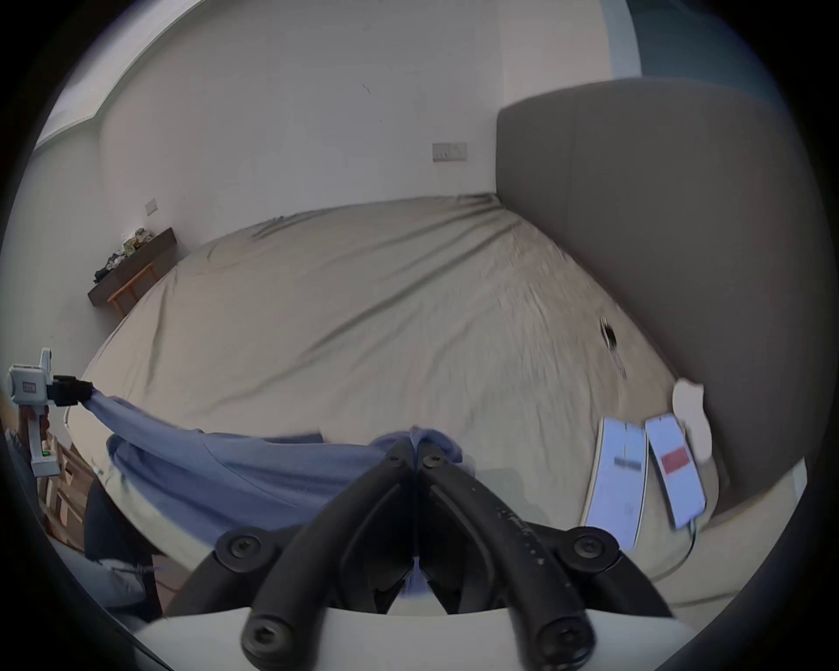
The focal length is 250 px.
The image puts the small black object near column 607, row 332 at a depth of 37 centimeters.
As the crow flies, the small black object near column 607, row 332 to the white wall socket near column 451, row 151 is 118 centimeters.
